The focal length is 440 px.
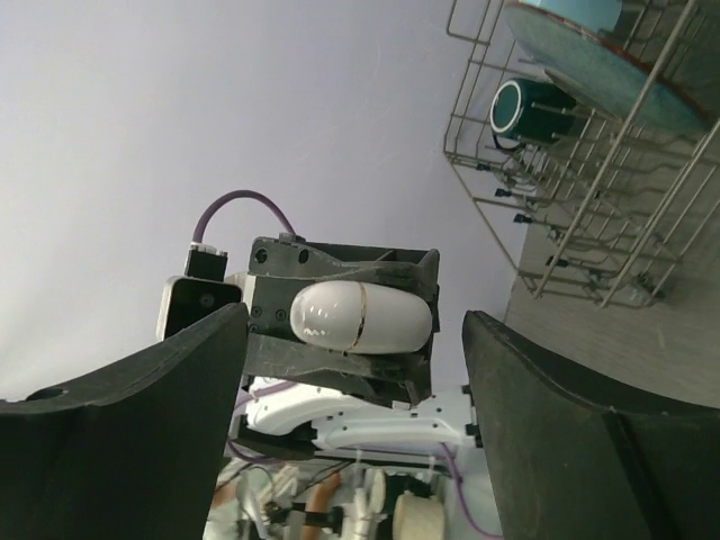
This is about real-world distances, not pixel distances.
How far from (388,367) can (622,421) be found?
88 millimetres

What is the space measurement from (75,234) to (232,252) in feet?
0.83

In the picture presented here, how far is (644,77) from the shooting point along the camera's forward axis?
30.9cm

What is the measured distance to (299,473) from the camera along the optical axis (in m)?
0.84

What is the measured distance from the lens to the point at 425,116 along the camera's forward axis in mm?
754

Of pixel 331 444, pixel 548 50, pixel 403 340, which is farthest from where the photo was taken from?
pixel 331 444

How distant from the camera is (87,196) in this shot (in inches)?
28.04

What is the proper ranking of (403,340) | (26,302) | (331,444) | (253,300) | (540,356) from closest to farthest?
(540,356)
(403,340)
(253,300)
(331,444)
(26,302)

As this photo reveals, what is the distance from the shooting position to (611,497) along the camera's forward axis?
6.5 cm

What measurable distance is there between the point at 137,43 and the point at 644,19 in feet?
2.30

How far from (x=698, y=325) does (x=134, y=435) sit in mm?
489

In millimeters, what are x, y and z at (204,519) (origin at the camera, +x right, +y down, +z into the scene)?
(-41, 65, 113)

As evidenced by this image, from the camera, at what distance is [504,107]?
0.61 meters

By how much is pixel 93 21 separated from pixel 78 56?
0.190ft

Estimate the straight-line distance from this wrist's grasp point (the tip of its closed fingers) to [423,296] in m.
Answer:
0.03

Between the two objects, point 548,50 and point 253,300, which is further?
point 548,50

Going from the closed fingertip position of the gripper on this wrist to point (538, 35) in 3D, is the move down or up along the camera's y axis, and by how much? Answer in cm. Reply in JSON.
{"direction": "up", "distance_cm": 20.8}

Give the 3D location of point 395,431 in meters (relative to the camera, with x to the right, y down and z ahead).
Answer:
(0.040, 0.191, 0.519)

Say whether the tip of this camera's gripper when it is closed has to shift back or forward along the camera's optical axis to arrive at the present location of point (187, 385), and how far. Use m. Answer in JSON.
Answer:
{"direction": "back", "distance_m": 0.048}

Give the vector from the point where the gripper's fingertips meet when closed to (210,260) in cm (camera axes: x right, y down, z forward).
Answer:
(-8.8, -2.3, 11.7)

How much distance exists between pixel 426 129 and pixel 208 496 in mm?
725

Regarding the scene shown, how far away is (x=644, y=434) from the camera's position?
5.5 cm

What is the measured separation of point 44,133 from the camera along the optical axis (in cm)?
68.6

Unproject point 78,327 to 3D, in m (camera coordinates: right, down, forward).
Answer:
(-0.489, 0.101, 0.752)

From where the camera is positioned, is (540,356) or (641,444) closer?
(641,444)

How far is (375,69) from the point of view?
0.73 m
